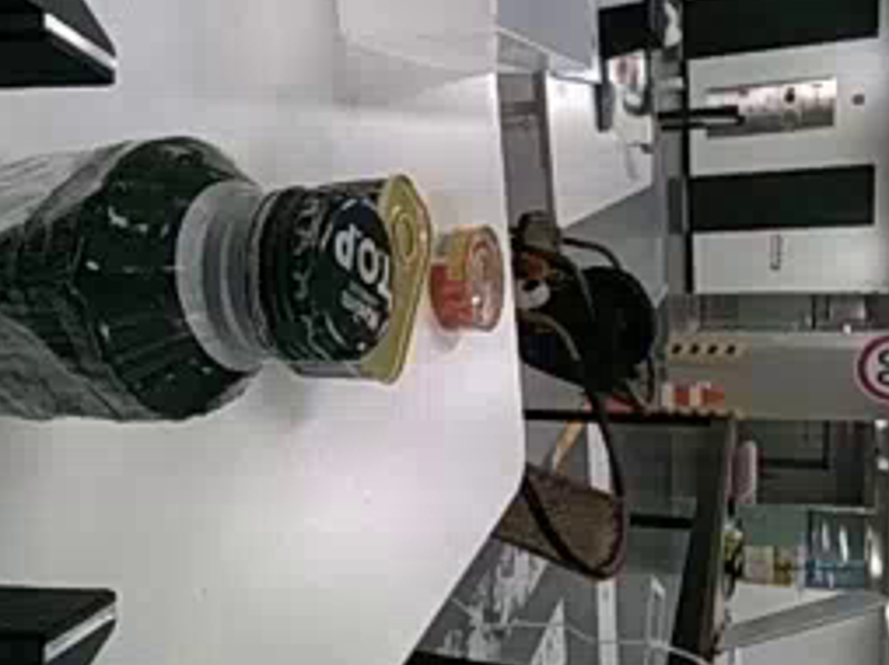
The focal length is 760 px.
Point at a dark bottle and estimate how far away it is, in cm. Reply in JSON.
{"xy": [89, 285], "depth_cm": 14.4}
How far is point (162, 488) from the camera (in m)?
0.28
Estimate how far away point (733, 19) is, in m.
6.84
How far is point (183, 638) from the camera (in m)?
0.29
